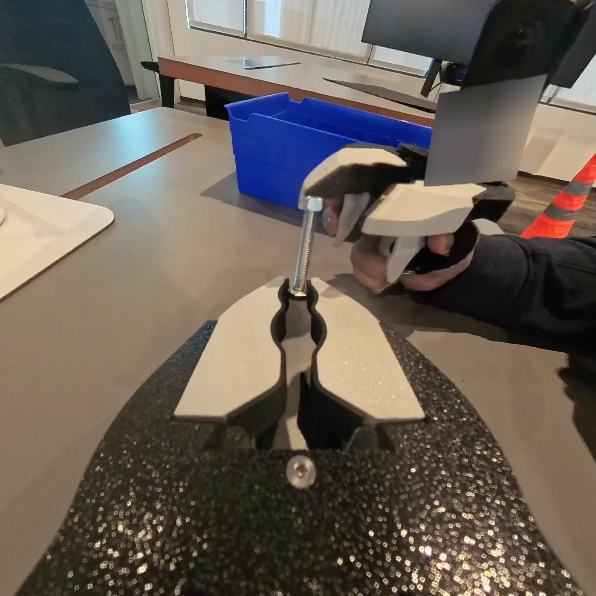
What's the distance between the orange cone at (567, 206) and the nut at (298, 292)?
Approximately 173.1 centimetres.

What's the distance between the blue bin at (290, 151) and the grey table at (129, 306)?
Approximately 24.5 centimetres.

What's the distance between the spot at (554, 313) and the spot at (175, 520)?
Approximately 30.5 centimetres.

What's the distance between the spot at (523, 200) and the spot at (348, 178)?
Approximately 370.8 centimetres.

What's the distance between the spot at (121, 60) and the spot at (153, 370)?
Approximately 436.6 centimetres.

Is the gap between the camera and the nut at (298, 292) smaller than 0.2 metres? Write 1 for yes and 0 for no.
1

